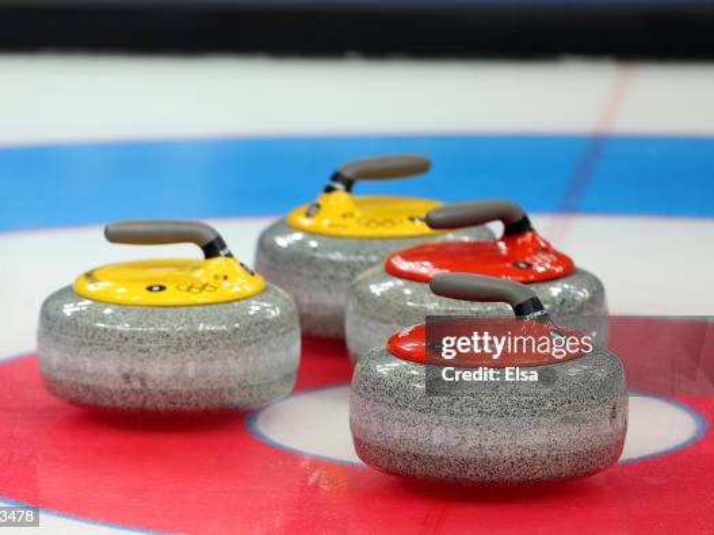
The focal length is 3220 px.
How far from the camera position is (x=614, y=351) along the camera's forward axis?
6.43m

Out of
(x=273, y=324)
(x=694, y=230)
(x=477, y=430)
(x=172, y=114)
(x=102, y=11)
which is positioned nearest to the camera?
(x=477, y=430)

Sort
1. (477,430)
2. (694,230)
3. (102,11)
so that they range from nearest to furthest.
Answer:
(477,430) → (694,230) → (102,11)

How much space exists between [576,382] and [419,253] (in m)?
1.47

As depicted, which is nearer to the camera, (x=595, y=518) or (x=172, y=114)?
(x=595, y=518)

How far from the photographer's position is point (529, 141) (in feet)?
43.0

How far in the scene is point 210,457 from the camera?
18.6ft

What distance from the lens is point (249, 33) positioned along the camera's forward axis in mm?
17530

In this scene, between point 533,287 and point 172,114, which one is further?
point 172,114

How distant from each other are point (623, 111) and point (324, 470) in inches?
357

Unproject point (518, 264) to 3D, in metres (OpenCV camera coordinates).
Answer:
(0.31, -0.01, 6.27)

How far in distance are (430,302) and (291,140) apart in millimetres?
7083

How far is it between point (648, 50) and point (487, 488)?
12.1m

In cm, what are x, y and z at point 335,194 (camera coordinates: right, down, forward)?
(-5, -17, 739)

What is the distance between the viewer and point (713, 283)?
8.40m

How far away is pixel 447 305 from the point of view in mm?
6196

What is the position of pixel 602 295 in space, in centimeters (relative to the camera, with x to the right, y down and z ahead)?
(49, 6, 645)

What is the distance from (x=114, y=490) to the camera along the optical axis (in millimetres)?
5273

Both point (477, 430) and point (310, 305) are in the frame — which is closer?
point (477, 430)

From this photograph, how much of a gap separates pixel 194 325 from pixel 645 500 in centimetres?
108

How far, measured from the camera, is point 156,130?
13.8 m

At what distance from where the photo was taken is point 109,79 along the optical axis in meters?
16.5

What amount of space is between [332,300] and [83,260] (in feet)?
6.80
